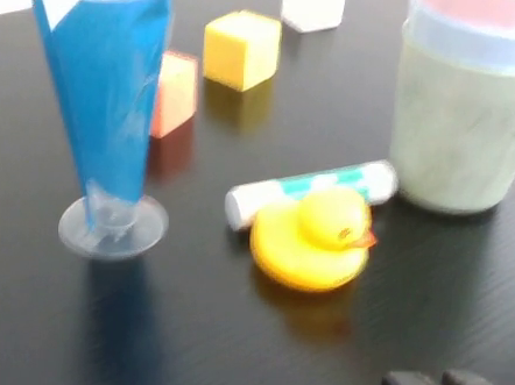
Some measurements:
Hey, the place where the duck at <311, 243> is: how would the light blue cup at <458, 44> have to move to get there, in the camera's left/right, up/down and forward/back? No need to be exact. Left by 6 cm, then down by 8 cm, then forward by 0 cm
Moving the duck horizontally to reach the pink cup at <500, 11>: right or left? Right
Is the width of the duck too great for fingers that open to 3.9 cm? Yes or no? Yes
For moving the duck to the pink cup at <500, 11>, state the direction in the image: up or down. Up
